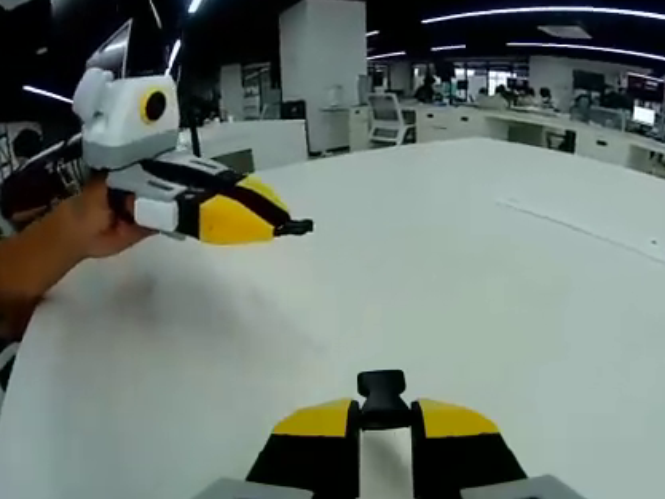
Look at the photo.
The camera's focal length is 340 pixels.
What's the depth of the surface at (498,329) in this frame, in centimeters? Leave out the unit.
19.8
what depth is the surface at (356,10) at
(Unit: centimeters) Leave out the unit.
422.8
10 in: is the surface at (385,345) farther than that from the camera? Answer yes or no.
no
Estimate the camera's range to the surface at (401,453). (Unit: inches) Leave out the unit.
5.1
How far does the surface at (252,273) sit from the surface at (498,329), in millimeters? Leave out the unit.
211
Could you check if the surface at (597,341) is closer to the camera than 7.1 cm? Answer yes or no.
no
